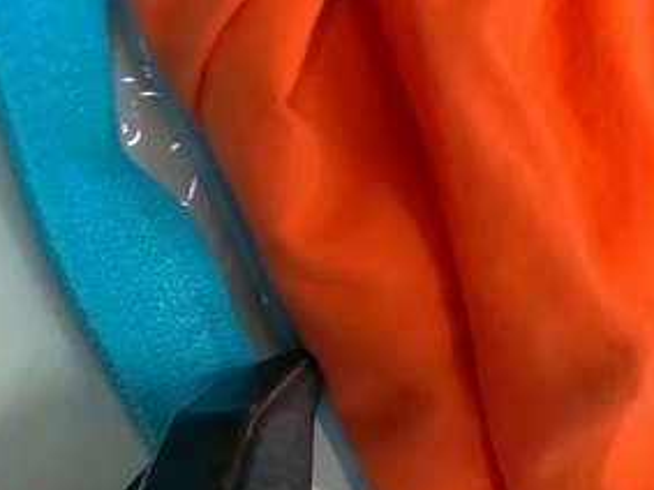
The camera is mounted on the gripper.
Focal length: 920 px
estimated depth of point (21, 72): 0.086 metres
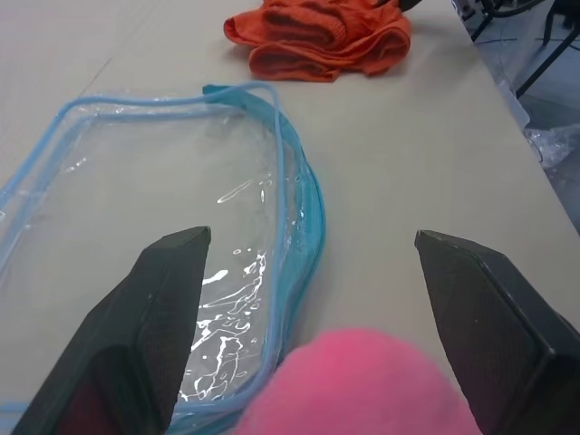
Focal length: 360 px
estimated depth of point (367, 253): 0.198 metres
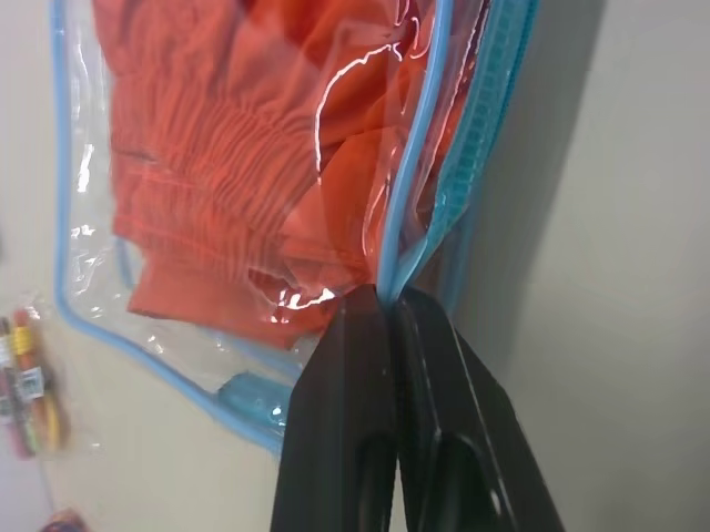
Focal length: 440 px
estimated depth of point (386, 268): 0.089 metres
